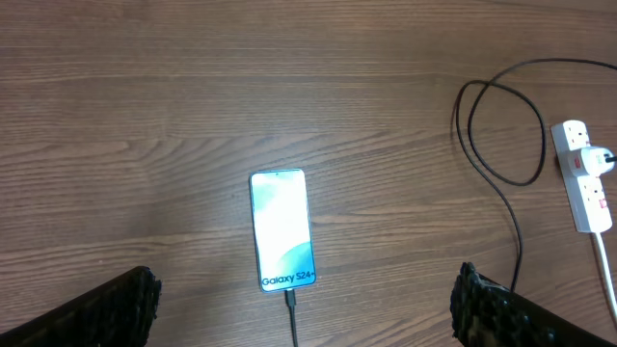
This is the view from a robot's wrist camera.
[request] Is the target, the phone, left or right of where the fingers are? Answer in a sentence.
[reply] The answer is left.
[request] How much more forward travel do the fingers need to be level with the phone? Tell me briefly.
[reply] About 0.283 m.
